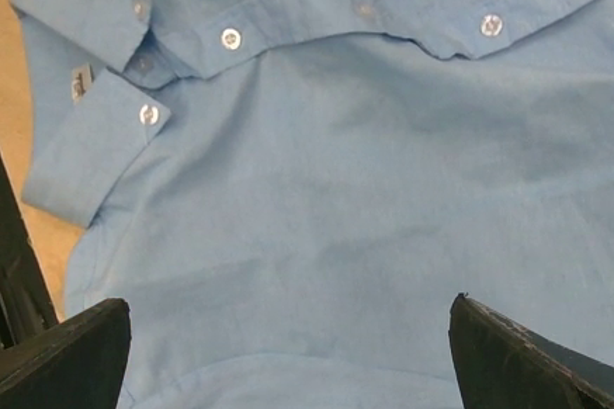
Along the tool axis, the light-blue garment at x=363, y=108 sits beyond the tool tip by 17.3 cm.
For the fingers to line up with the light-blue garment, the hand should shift 4.1 cm to the right.
